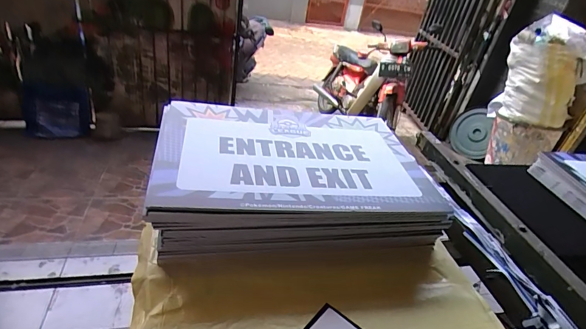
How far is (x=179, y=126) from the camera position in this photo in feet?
2.63

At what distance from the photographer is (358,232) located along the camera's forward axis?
708 millimetres

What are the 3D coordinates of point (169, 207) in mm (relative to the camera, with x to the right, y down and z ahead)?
(-206, 72, 600)

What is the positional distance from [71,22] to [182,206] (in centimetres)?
223.8

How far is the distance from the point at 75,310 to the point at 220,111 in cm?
120.1

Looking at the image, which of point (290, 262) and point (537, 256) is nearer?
point (290, 262)

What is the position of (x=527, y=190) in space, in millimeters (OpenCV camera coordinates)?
(746, 84, 1145)

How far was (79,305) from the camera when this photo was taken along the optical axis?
5.008ft

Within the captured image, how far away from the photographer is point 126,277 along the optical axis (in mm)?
1627

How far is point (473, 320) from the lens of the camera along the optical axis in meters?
0.67

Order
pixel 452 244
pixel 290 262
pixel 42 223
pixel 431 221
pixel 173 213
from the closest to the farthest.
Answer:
pixel 173 213 → pixel 290 262 → pixel 431 221 → pixel 452 244 → pixel 42 223

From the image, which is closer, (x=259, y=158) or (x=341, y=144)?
(x=259, y=158)

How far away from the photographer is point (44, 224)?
5.966ft

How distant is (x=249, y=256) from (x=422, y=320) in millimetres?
332

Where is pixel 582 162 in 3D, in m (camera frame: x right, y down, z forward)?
(0.932, -0.005, 1.160)

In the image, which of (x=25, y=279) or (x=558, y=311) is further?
(x=25, y=279)

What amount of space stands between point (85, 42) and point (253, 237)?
90.93 inches

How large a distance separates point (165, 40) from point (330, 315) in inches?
89.91

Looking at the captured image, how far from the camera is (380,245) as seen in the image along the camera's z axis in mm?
728

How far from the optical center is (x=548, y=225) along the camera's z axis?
105.0cm

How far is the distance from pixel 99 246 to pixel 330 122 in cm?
144.5

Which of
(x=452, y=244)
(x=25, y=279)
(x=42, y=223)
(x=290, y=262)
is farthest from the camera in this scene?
(x=42, y=223)

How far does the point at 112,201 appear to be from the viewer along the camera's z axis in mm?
2104
